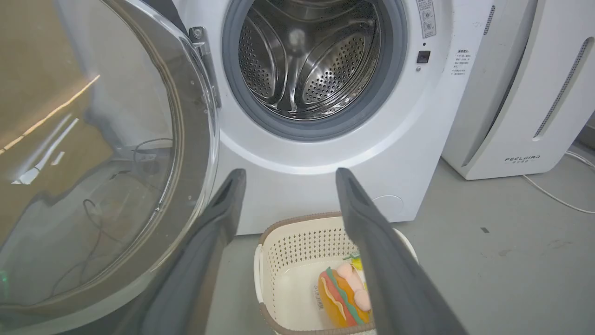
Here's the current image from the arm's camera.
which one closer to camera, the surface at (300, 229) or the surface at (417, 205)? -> The surface at (300, 229).
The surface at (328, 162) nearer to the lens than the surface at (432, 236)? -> Yes.
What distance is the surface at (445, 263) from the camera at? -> About 579 mm.
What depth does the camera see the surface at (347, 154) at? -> About 529 mm.
